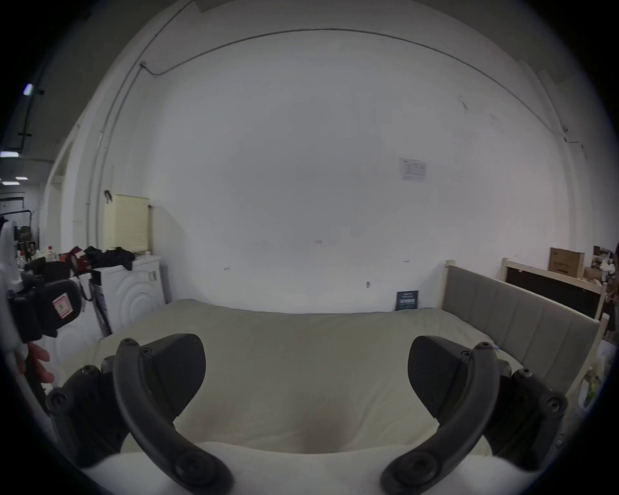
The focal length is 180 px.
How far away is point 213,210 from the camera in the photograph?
1187 mm

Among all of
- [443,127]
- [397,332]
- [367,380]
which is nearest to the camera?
[367,380]

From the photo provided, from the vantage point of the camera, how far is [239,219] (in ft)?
3.874

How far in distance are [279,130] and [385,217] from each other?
94.4 centimetres

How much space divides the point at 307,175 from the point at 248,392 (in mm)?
1178

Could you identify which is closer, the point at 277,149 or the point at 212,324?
the point at 212,324

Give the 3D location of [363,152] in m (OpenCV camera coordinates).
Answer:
(0.361, -0.639, 1.092)

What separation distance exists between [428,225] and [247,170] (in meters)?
1.325

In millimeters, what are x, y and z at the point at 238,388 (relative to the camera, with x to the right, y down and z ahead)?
(-247, 485, 477)

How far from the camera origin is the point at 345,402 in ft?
1.447

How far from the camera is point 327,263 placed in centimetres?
117.3

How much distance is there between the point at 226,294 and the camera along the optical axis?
1228 mm

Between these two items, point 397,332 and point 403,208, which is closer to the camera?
point 397,332

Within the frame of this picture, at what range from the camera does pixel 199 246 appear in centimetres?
121.7

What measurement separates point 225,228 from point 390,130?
1.372 metres

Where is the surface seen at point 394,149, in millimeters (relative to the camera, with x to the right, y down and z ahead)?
(592, -692, 1074)

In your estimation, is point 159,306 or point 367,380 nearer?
point 367,380

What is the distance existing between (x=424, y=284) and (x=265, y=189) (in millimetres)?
1297

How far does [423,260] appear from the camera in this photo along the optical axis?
1.137m

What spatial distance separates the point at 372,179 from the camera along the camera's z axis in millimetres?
1108

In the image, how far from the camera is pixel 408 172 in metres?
1.085

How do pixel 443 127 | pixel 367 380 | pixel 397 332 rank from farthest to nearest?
pixel 443 127 > pixel 397 332 > pixel 367 380

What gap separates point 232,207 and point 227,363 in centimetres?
97.1
